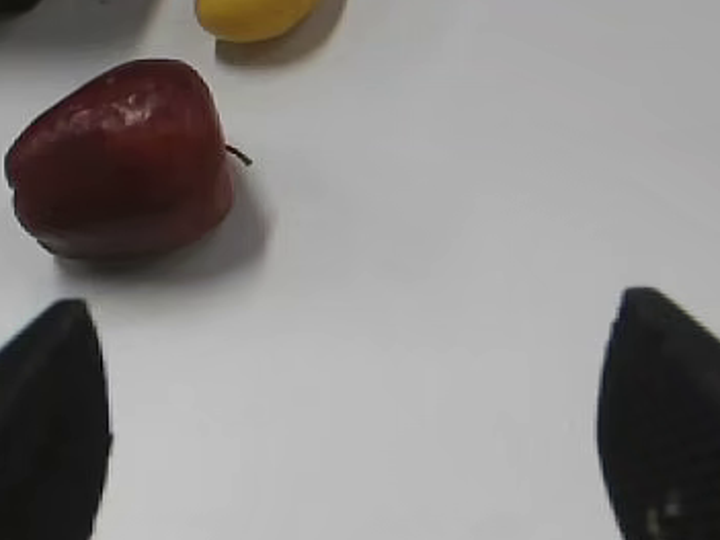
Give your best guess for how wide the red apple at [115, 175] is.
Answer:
7.6 centimeters, roughly.
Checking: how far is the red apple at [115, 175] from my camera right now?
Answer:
That's 34.8 centimeters.
